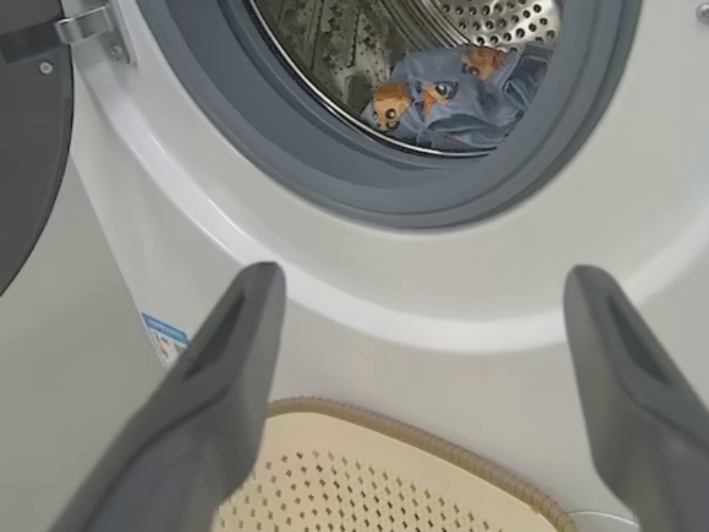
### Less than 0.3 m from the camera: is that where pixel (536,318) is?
no

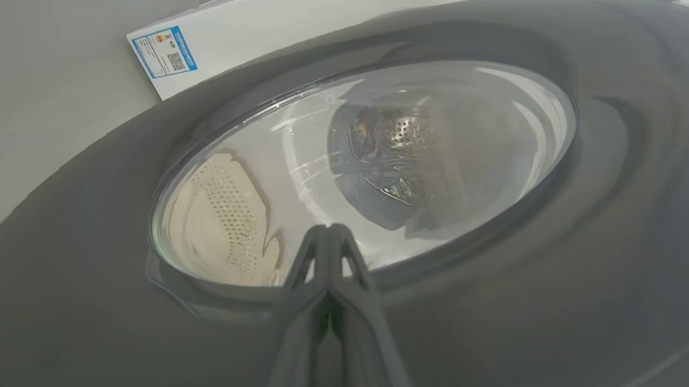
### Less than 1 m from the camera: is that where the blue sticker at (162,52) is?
yes

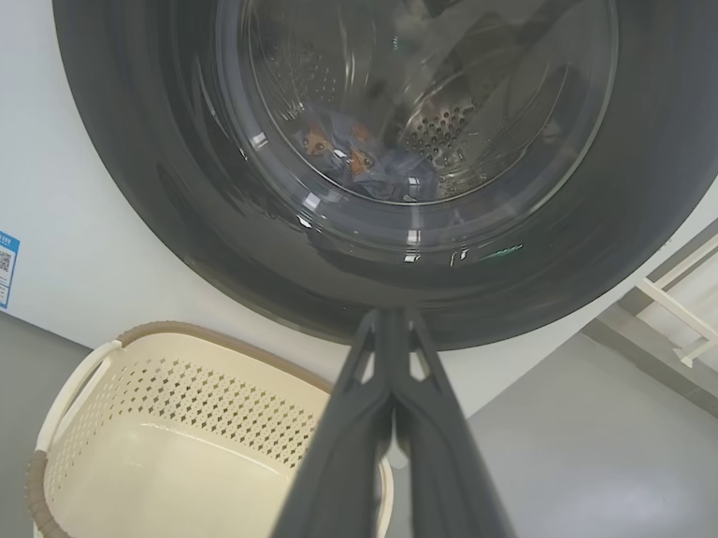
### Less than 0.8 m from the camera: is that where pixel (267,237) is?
yes

